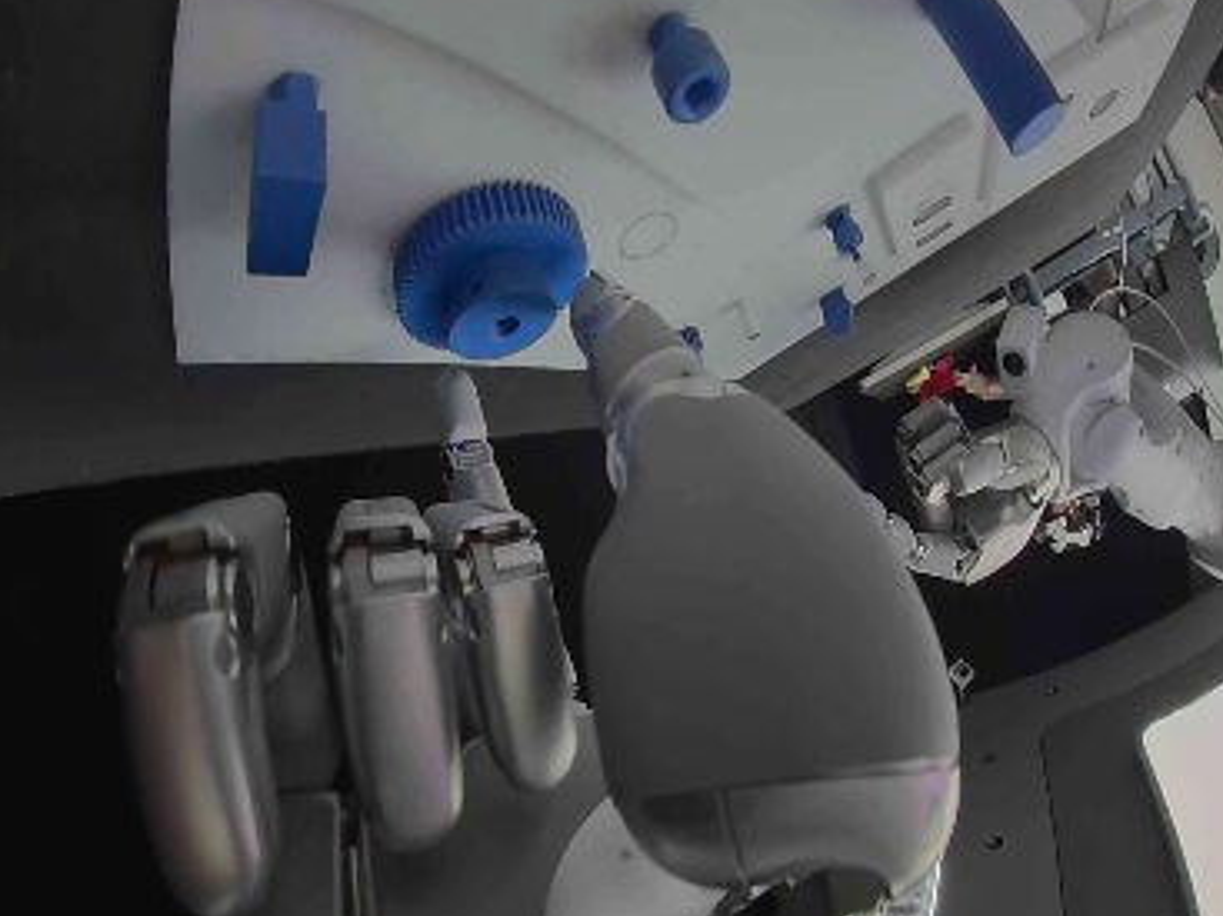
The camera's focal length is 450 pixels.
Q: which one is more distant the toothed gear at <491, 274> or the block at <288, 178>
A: the toothed gear
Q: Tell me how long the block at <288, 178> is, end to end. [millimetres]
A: ~30 millimetres
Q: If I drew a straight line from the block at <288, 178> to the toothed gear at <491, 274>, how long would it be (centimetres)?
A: ~6.2 centimetres
